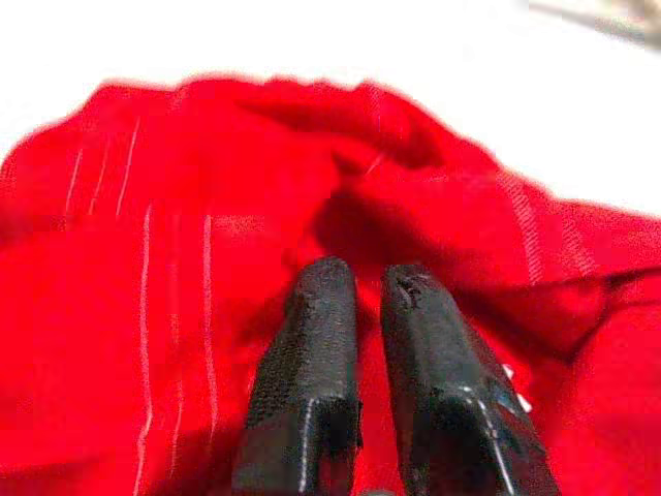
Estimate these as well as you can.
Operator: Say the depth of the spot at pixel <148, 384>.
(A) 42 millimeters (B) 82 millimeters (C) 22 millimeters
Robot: (B)
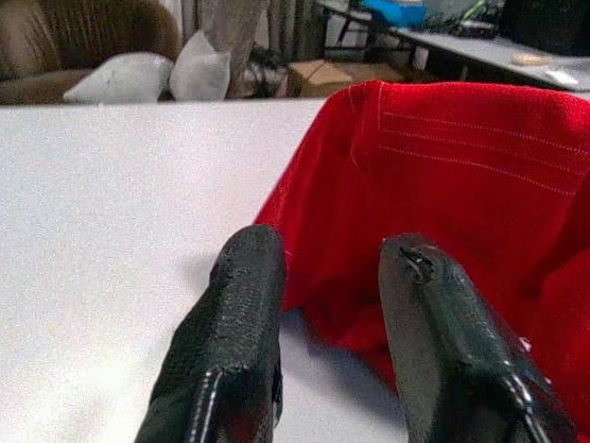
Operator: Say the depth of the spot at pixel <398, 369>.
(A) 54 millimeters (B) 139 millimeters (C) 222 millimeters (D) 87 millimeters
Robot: (D)
